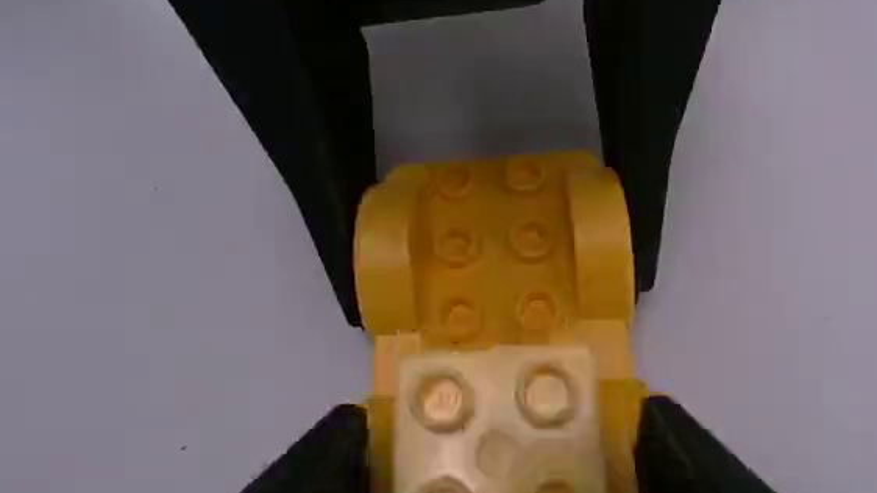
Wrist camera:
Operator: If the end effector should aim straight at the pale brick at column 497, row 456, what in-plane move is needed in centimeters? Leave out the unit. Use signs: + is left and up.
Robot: [0.1, -0.4]
